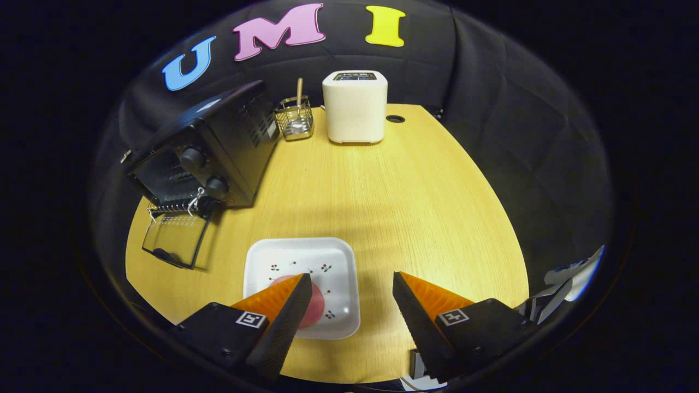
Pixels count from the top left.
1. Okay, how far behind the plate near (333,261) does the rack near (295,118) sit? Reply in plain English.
That's about 17.3 centimetres.
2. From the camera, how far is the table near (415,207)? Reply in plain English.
Roughly 27.9 centimetres.
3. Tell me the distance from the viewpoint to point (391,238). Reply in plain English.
24.6 centimetres from the camera.
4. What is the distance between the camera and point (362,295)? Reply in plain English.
19.3 centimetres, roughly.
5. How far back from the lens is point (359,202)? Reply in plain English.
It's about 28.8 centimetres away.
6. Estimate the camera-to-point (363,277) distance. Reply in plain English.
That's 21.0 centimetres.
